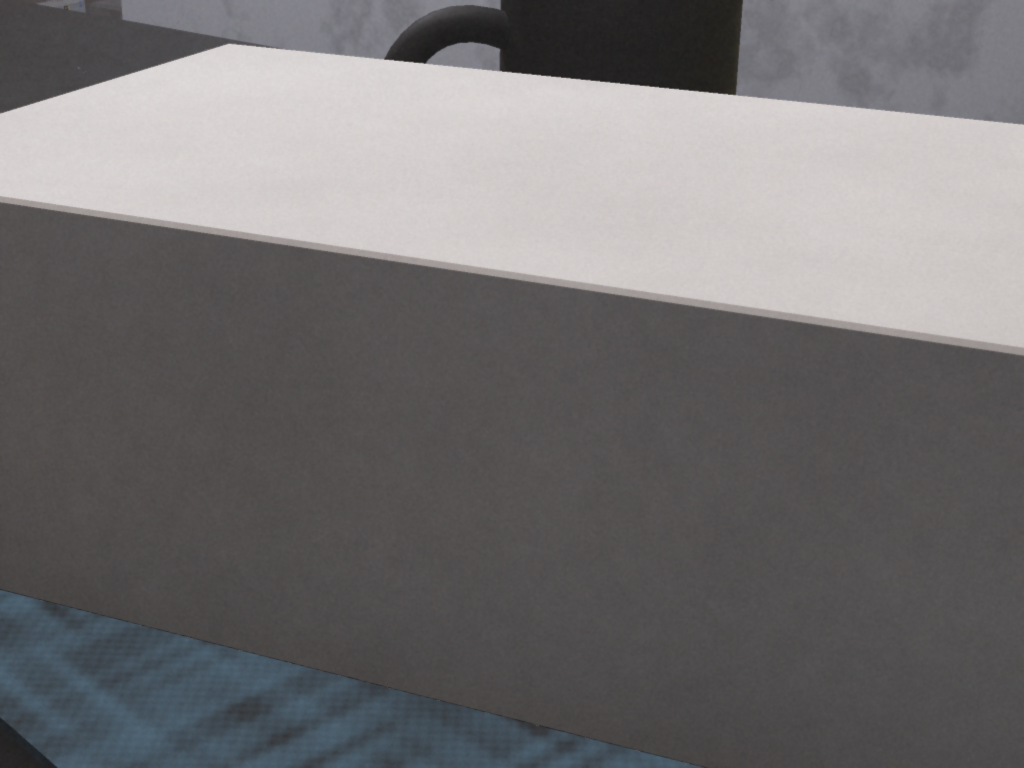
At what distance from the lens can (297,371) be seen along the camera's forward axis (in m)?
0.25

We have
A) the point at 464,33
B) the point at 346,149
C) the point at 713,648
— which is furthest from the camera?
the point at 464,33

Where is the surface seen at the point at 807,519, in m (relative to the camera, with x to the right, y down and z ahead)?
(0.043, 0.020, 0.229)

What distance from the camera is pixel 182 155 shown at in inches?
11.53

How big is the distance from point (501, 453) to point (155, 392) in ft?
0.21

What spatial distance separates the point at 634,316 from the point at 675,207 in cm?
4.5

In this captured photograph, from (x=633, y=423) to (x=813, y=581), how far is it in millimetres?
35

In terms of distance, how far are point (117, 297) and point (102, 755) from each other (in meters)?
0.07

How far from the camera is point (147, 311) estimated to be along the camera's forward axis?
0.26 meters

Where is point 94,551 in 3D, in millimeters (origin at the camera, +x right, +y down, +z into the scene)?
(-75, 30, 285)

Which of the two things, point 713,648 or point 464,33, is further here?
point 464,33

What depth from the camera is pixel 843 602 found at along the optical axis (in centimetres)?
23.1

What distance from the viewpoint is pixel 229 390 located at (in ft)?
0.85

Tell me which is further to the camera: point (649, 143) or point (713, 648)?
point (649, 143)

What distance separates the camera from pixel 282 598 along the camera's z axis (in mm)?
272

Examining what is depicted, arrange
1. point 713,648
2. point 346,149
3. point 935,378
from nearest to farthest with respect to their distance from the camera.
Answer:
point 935,378, point 713,648, point 346,149

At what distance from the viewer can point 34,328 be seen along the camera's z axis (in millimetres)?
272

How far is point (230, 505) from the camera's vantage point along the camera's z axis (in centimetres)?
26.9

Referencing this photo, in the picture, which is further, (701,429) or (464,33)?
(464,33)

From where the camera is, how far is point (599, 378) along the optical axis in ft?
0.77

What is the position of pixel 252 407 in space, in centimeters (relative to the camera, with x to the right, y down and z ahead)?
(-4.3, 0.4, 26.0)

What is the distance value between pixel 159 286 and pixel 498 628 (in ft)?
0.26

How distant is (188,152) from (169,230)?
45 mm
